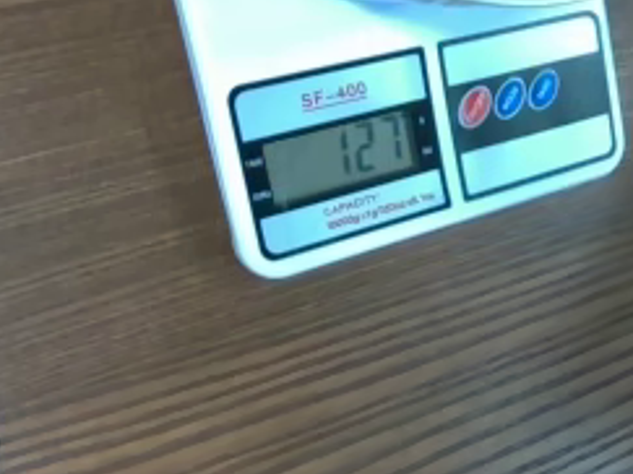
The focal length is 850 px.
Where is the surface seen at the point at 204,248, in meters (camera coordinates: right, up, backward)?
(-0.035, -0.003, -0.276)

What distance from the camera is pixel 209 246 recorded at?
27.6cm

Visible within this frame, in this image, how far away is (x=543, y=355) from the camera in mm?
314

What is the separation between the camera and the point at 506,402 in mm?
310

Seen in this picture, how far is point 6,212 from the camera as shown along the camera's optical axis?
258 mm

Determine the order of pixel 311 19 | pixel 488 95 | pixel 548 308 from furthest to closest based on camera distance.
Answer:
pixel 548 308
pixel 488 95
pixel 311 19

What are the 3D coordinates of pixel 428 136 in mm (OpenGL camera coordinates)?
(38, 34, -278)

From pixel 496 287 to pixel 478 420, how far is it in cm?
4.8

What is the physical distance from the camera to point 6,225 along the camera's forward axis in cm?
25.9

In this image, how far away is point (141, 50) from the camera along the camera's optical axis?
10.52 inches

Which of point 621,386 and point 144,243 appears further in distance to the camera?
point 621,386

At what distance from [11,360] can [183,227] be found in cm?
6.2

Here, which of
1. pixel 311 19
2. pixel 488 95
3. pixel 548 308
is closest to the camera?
pixel 311 19

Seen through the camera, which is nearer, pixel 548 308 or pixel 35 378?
pixel 35 378

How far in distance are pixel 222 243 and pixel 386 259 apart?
5.7 cm

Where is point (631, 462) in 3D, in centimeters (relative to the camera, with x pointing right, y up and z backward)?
(12.3, -8.7, -32.7)

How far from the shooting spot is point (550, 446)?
316 mm

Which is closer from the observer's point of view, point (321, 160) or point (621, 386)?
point (321, 160)

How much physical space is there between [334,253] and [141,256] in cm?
6.0

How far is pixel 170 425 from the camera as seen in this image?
27.5 centimetres

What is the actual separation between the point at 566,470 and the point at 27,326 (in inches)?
7.75

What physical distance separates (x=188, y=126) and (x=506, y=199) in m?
0.111

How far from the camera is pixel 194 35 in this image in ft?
0.824
